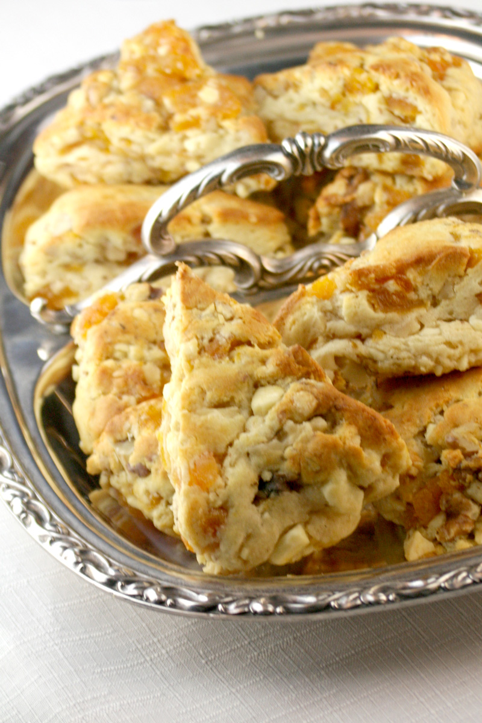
> Measure longest side of the triangular scone @ (x=261, y=438).
approximately 9.0 cm
